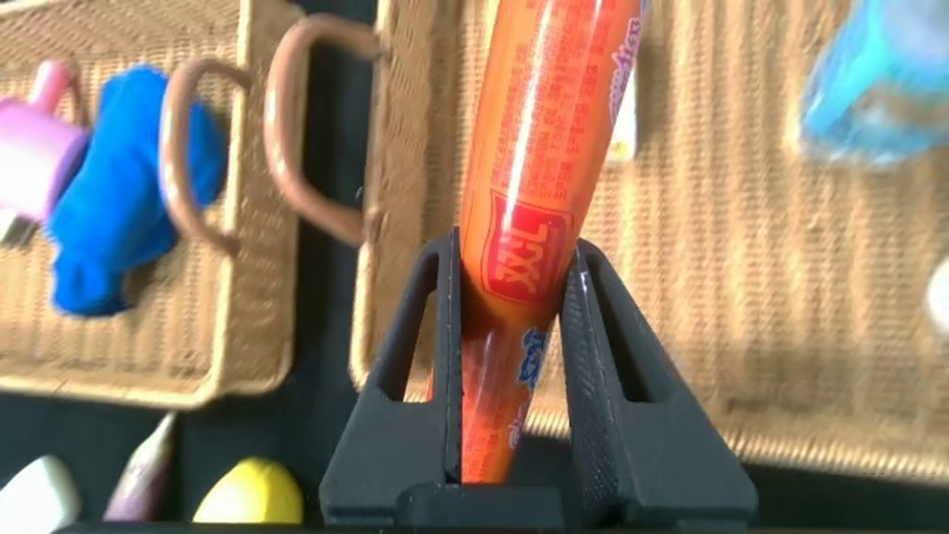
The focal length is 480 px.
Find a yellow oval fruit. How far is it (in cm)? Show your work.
Location: (255, 496)
Endpoints: (211, 490), (298, 490)
Size in pixels = 298 - 211 = 87 px
Physical size ≈ 5.4 cm
Depth = focal length * physical size / size in pixels = 480 * 5.4 / 87 = 29.8 cm
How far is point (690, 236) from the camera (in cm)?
27.6
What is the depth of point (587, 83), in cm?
9.4
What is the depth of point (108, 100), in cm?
36.5
